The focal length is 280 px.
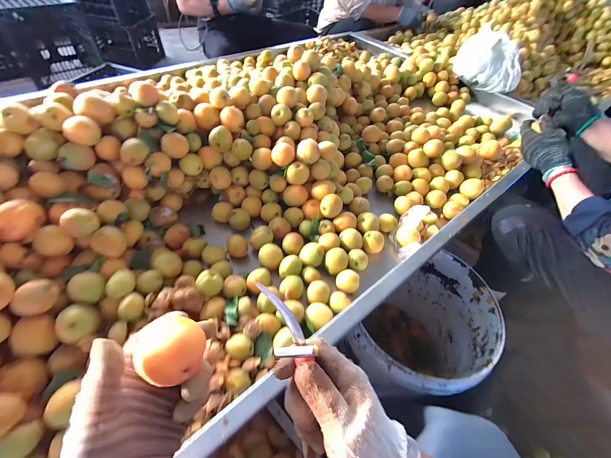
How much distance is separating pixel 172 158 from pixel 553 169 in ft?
2.632

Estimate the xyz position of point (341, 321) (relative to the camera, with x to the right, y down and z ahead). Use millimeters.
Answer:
(54, 141, 419)

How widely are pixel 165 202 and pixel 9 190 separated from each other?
224 mm

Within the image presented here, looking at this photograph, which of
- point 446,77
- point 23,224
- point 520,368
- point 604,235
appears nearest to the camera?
point 23,224

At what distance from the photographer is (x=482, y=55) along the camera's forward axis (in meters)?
0.965

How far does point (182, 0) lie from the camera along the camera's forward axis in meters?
1.148

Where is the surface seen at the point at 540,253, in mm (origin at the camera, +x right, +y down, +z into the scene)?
(464, 49, 548)

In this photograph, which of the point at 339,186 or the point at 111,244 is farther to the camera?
the point at 339,186

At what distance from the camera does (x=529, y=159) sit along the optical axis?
636 mm

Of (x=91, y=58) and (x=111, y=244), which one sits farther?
(x=91, y=58)

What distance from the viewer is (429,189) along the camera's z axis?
69.1 cm

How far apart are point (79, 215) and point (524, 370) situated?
3.347 ft

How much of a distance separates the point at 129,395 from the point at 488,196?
70.8 cm

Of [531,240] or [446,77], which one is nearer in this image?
[531,240]

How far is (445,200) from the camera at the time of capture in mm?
643

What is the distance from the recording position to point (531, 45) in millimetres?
1058

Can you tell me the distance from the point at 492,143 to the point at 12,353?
1037 mm

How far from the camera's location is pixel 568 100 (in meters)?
0.602

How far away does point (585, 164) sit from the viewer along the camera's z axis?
0.785 metres

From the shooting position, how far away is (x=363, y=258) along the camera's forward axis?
1.709ft

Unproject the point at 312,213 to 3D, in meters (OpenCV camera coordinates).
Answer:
(0.016, -0.032, 0.588)

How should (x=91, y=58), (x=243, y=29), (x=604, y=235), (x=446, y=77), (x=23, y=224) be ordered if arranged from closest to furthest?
(x=23, y=224) < (x=604, y=235) < (x=446, y=77) < (x=243, y=29) < (x=91, y=58)

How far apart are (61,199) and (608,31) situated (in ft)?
7.600
